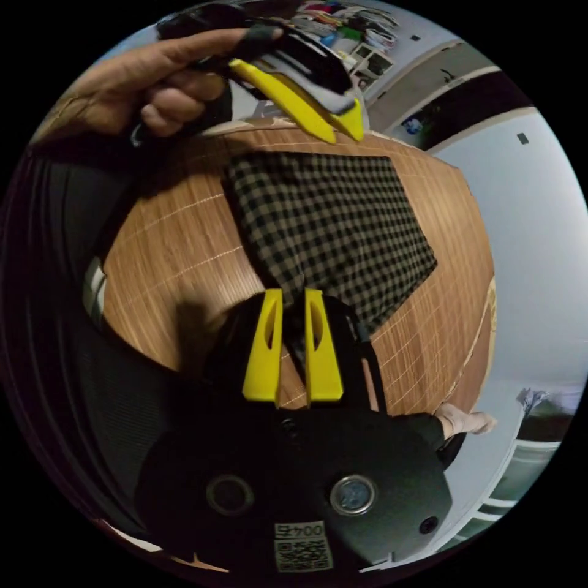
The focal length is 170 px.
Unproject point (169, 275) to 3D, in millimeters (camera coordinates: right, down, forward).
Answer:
(-182, -33, 210)

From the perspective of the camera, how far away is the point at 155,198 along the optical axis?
0.19 meters

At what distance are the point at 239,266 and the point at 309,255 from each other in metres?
0.10

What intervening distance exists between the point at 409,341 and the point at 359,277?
247 millimetres

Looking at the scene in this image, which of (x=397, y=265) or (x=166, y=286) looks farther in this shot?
(x=397, y=265)

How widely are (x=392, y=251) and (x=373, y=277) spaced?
86 mm

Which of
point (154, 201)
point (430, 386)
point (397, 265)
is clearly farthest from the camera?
point (430, 386)

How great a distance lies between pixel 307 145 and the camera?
10.80 inches

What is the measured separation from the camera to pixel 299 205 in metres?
0.24

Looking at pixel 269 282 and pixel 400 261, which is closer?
pixel 269 282

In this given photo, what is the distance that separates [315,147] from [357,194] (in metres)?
0.14

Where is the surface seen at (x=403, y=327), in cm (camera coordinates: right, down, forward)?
(26.2, 7.0, 35.9)

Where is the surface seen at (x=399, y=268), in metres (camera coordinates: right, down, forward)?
(0.220, -0.063, 0.317)

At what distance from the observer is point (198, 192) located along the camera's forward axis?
21.6 cm

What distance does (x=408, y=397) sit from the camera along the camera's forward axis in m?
0.38

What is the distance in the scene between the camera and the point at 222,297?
9.22 inches

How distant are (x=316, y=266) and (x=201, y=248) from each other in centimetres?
17.3

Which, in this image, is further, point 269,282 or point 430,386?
point 430,386

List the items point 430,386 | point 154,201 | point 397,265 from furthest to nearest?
point 430,386, point 397,265, point 154,201

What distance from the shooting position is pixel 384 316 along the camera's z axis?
30.1 centimetres

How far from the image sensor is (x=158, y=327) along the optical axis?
20.6cm

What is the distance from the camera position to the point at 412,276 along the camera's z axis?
335 millimetres

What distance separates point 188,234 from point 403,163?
0.65 m
